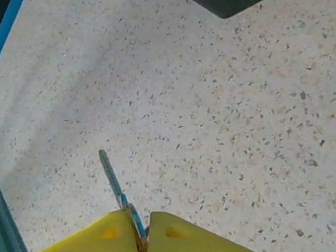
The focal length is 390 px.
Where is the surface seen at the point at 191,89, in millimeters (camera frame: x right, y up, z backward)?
(17, 27, -287)

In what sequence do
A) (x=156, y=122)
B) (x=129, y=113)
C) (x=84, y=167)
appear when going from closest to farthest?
(x=156, y=122)
(x=129, y=113)
(x=84, y=167)

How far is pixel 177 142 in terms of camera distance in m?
0.285

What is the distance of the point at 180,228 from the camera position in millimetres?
84

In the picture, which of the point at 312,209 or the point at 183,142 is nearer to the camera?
the point at 312,209

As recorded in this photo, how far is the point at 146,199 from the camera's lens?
0.970ft

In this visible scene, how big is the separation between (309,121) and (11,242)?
1.171 feet

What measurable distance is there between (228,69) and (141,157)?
10.0 centimetres

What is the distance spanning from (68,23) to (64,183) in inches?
7.97

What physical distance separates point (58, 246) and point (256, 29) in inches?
8.57

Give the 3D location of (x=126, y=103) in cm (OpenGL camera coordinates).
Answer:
(-3.7, 2.0, -34.0)

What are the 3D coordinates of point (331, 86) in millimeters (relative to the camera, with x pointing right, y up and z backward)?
(88, 22, -214)

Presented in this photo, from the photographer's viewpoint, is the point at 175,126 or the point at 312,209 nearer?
the point at 312,209

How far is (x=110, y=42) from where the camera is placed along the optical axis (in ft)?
1.254

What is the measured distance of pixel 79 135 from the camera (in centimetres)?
38.2

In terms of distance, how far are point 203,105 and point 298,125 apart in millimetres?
73

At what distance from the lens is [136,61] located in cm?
34.4

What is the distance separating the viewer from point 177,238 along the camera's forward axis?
0.260ft

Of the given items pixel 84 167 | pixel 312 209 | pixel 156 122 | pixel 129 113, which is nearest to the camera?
pixel 312 209

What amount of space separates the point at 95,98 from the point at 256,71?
17.9 centimetres

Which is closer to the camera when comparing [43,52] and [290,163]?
[290,163]

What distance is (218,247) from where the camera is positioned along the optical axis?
2.98 inches

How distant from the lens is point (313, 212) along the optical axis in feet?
0.680
